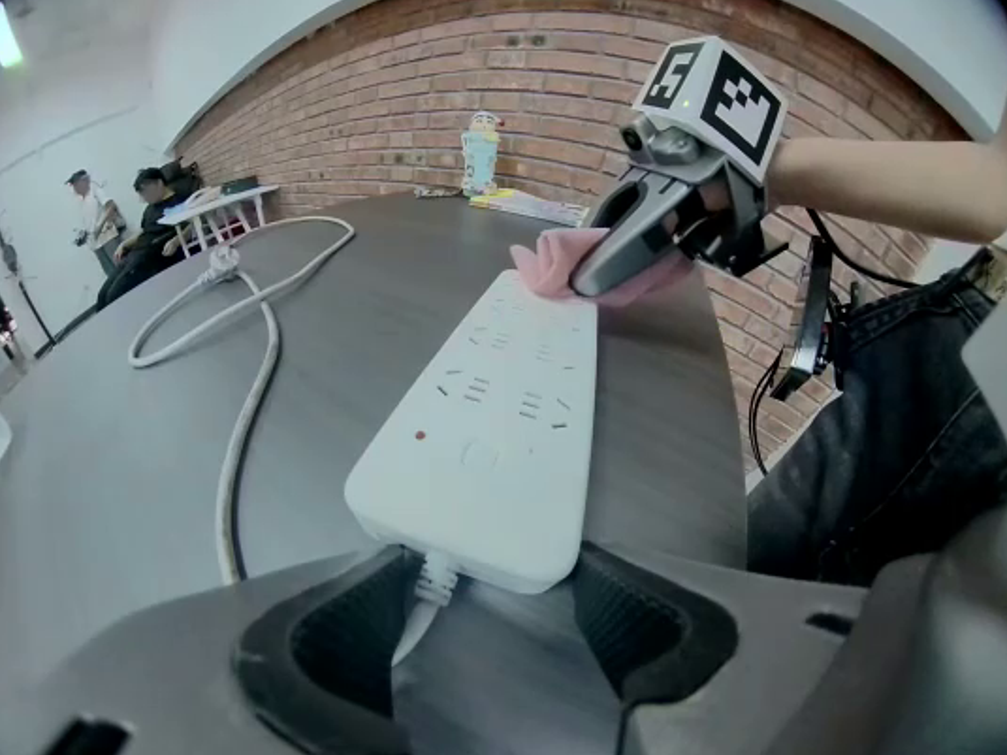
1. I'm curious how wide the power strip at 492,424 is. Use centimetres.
8.3 cm
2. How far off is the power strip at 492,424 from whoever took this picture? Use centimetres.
11.7 cm
